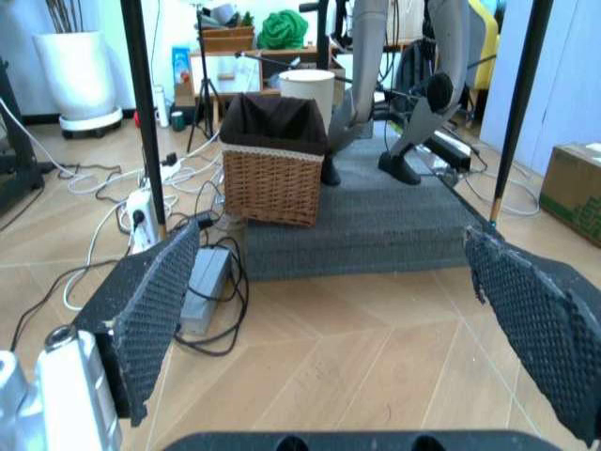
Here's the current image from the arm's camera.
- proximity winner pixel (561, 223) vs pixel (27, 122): Pixel (561, 223)
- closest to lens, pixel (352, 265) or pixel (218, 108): Pixel (352, 265)
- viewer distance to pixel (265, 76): 2.25 m
